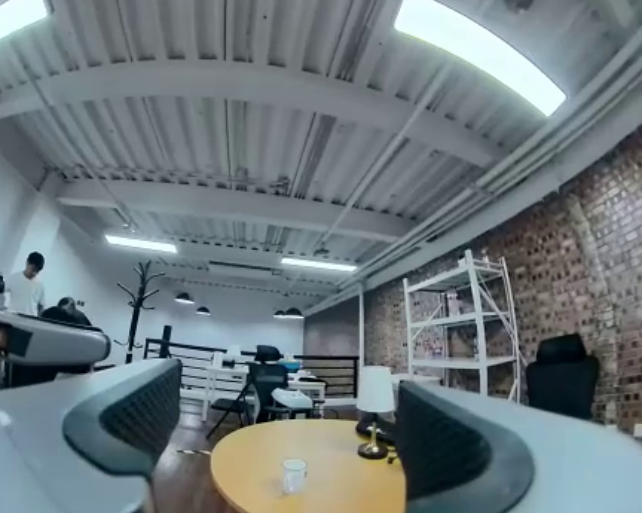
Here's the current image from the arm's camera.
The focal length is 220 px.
nearer the camera, the spot at pixel column 355, row 205 or the spot at pixel column 449, row 94: The spot at pixel column 449, row 94.
camera depth of the spot at pixel column 78, row 262: 260 cm.
deeper of the spot at pixel column 445, row 124 and the spot at pixel column 176, row 333: The spot at pixel column 176, row 333.
the spot at pixel column 364, row 211-to-spot at pixel column 262, row 329 depth gap: 216 cm.
